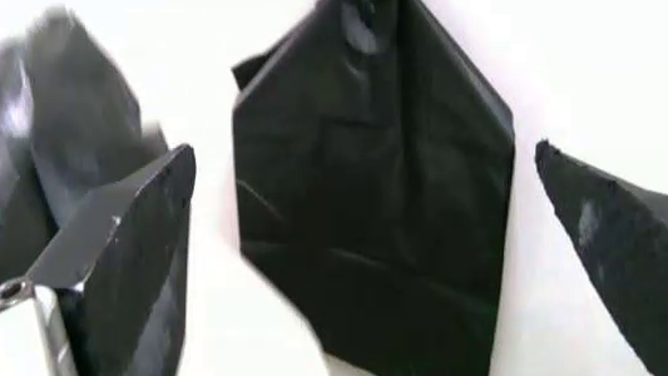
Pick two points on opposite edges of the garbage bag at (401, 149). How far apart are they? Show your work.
Real span ~ 30.1 cm
Opposite edges: (234, 149), (513, 149)
Span in pixels = 513 - 234 = 279 px
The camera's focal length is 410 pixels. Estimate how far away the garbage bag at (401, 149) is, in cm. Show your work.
Depth = focal length * real span / span in pixels = 410 * 30.1 / 279 = 44.2 cm
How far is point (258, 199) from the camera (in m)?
0.49
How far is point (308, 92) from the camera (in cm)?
44.1
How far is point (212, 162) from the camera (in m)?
0.54
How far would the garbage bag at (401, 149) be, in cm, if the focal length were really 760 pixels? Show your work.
Depth = focal length * real span / span in pixels = 760 * 30.1 / 279 = 82.0 cm
